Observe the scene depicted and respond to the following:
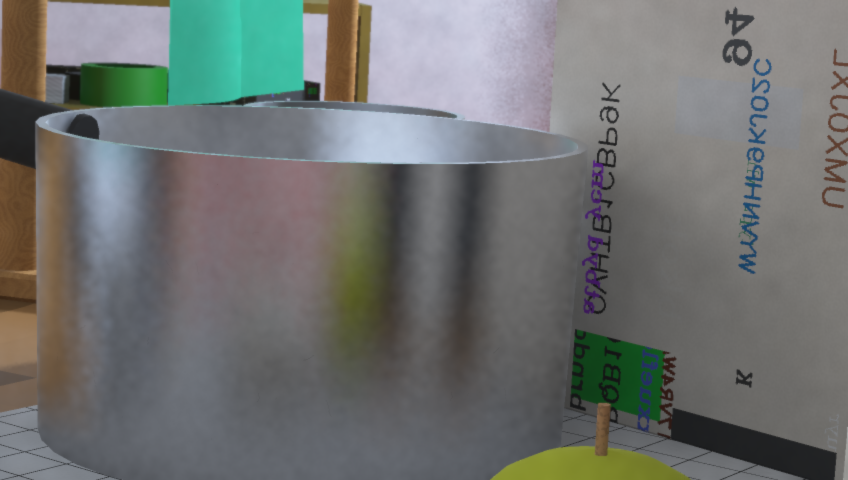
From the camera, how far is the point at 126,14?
329.6 cm

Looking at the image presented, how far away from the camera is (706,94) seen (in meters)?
0.587

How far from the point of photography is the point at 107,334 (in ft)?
1.729

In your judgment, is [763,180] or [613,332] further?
[613,332]

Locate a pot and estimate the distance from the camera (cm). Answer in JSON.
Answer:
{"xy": [298, 289], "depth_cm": 50.6}

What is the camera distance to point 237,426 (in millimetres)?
514

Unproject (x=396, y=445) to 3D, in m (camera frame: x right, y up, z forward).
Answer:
(-0.008, -0.057, 0.520)

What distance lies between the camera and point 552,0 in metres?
3.423

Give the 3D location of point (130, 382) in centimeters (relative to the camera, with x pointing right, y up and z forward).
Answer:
(-8.2, -4.0, 52.4)

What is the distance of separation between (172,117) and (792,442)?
0.236m

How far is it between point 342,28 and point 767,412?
0.616m

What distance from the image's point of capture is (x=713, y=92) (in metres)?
0.585

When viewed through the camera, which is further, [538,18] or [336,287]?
[538,18]

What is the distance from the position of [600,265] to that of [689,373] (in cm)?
5.0

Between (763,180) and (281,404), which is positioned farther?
(763,180)

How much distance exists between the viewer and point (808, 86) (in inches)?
21.98

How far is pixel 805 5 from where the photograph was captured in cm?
55.7

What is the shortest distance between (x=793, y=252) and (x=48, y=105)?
242 mm
